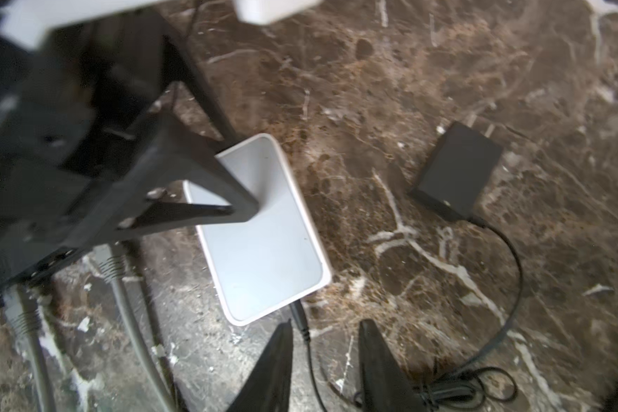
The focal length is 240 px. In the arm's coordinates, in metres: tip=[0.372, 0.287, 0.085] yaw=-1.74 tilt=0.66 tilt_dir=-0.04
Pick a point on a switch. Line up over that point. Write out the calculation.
Switch: at (267, 237)
Where the gripper would land: (334, 296)
Gap right in the picture: about -0.042 m
Gap up in the picture: about 0.037 m
Picture right, in the arm's axes = (cos(yaw), sin(yaw)) = (cos(-1.74), sin(-1.74)) = (-0.168, -0.986)
Picture up, in the arm's axes = (-sin(yaw), cos(yaw)) = (0.986, -0.168)
Move = gap right * picture right + gap up * picture up = -0.042 * (-0.168, -0.986) + 0.037 * (0.986, -0.168) = (0.044, 0.035) m
Goal = tip + move = (0.372, 0.287) + (0.044, 0.035) = (0.416, 0.322) m
Distance to move = sqrt(0.044^2 + 0.035^2) = 0.056 m
Already lined up (within 0.02 m)? 0.056 >= 0.02, so no
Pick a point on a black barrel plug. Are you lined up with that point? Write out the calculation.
Black barrel plug: at (298, 316)
Where the gripper would land: (334, 296)
Gap right in the picture: about -0.025 m
Gap up in the picture: about -0.012 m
Picture right, in the arm's axes = (cos(yaw), sin(yaw)) = (cos(-1.74), sin(-1.74)) = (-0.168, -0.986)
Picture up, in the arm's axes = (-sin(yaw), cos(yaw)) = (0.986, -0.168)
Move = gap right * picture right + gap up * picture up = -0.025 * (-0.168, -0.986) + (-0.012) * (0.986, -0.168) = (-0.008, 0.027) m
Goal = tip + move = (0.372, 0.287) + (-0.008, 0.027) = (0.364, 0.314) m
Distance to move = sqrt((-0.008)^2 + 0.027^2) = 0.028 m
Lined up (within 0.02 m)? 0.028 >= 0.02, so no
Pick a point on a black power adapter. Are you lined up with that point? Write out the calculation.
Black power adapter: at (459, 172)
Where the gripper would land: (334, 296)
Gap right in the picture: about 0.078 m
Gap up in the picture: about 0.074 m
Picture right, in the arm's axes = (cos(yaw), sin(yaw)) = (cos(-1.74), sin(-1.74)) = (-0.168, -0.986)
Picture up, in the arm's axes = (-sin(yaw), cos(yaw)) = (0.986, -0.168)
Move = gap right * picture right + gap up * picture up = 0.078 * (-0.168, -0.986) + 0.074 * (0.986, -0.168) = (0.060, -0.089) m
Goal = tip + move = (0.372, 0.287) + (0.060, -0.089) = (0.432, 0.198) m
Distance to move = sqrt(0.060^2 + (-0.089)^2) = 0.107 m
Lined up (within 0.02 m)? 0.107 >= 0.02, so no
